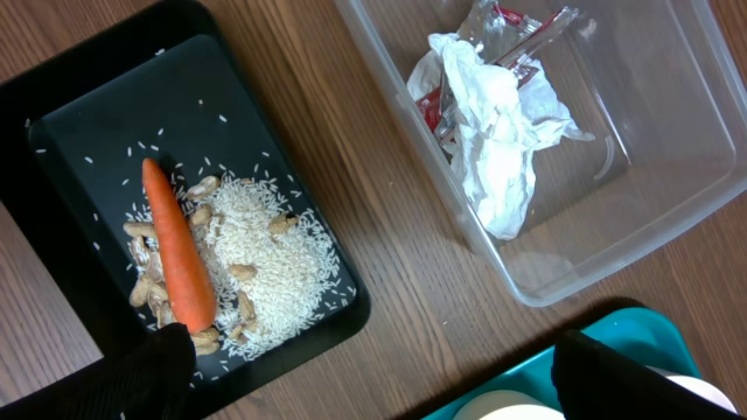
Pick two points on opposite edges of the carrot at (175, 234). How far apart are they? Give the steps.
Real size ≈ 13.0 cm
Edges: (156, 163), (200, 329)
Size in pixels = sqrt((200 - 156)^2 + (329 - 163)^2) = 172 px
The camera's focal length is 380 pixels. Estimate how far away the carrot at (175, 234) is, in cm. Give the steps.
Depth = focal length * real size / size in pixels = 380 * 13.0 / 172 = 28.7 cm
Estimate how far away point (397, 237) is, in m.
0.316
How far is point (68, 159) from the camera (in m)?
0.292
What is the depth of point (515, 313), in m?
0.328
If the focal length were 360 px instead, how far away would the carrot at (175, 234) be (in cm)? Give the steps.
Depth = focal length * real size / size in pixels = 360 * 13.0 / 172 = 27.2 cm
